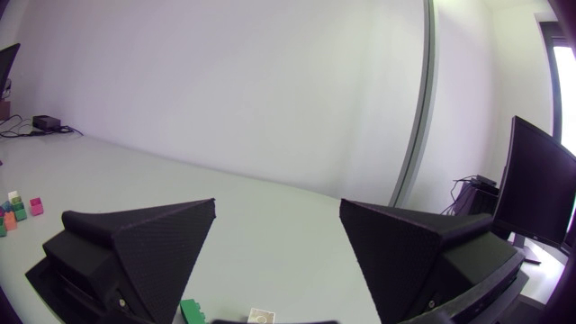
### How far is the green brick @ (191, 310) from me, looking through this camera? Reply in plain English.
The depth is 0.162 meters.

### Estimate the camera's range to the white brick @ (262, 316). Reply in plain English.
0.190 meters, roughly.

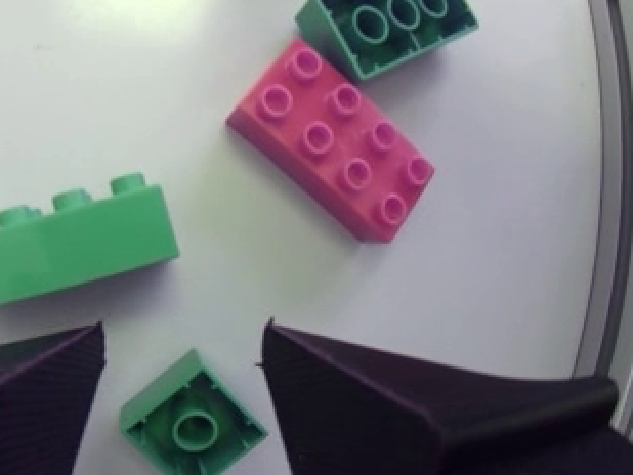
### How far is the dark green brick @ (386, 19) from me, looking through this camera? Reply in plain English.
The depth is 0.146 meters.

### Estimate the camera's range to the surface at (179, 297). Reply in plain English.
0.140 meters, roughly.

